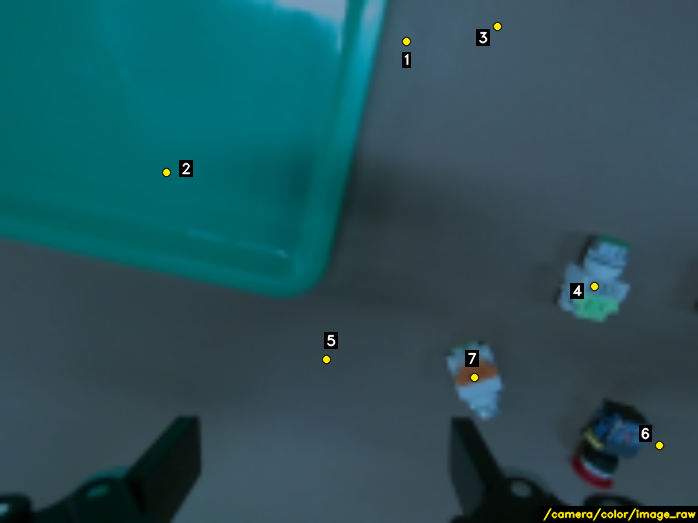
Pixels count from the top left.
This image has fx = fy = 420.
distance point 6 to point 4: 220 mm
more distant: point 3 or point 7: point 7
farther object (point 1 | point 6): point 6
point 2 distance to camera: 319 mm
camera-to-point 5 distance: 380 mm
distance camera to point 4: 319 mm
